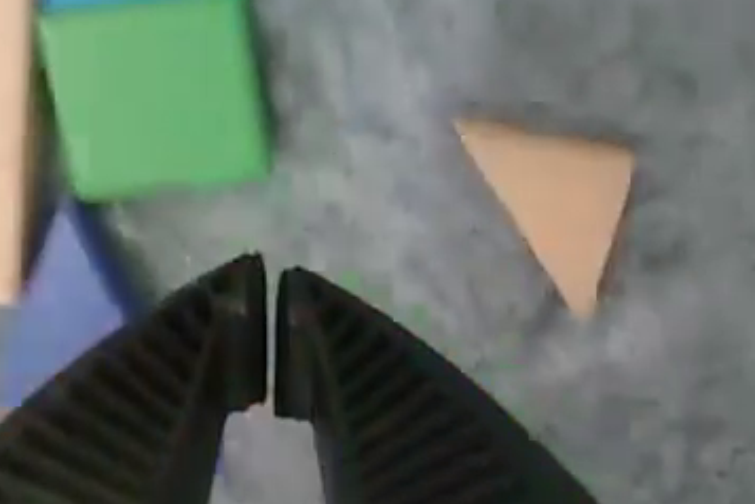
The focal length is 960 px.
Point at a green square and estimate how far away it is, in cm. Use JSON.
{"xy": [153, 81], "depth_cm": 16.1}
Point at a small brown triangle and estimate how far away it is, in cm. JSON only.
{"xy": [563, 187], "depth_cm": 17.4}
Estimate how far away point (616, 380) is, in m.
0.19
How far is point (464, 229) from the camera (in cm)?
18.1
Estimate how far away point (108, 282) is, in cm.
17.6
